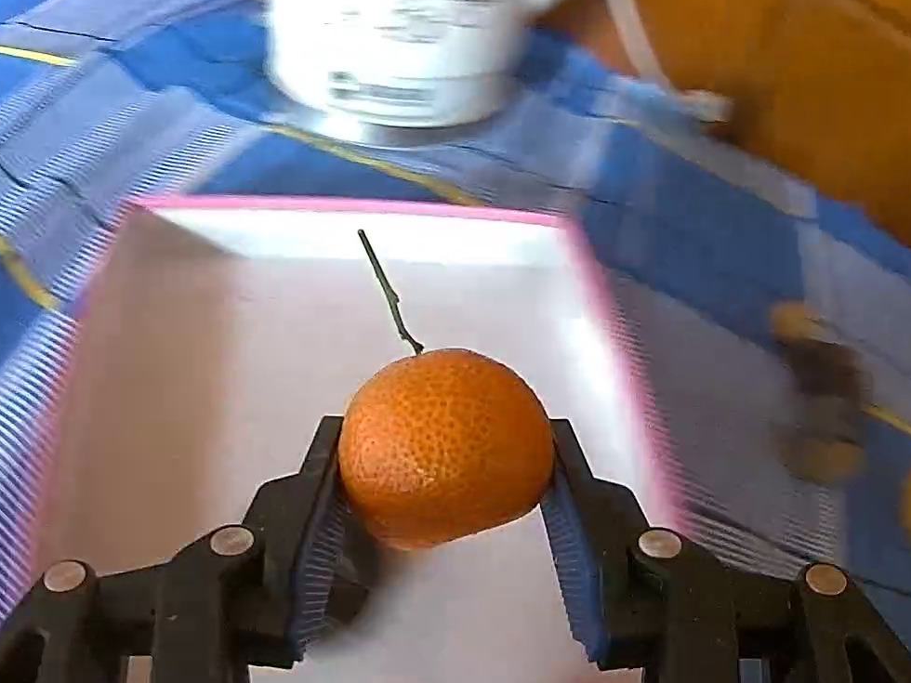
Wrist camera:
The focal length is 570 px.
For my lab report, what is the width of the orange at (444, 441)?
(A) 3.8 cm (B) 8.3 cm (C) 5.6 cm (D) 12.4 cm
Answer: A
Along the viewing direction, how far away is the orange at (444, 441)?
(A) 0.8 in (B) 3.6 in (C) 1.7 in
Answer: B
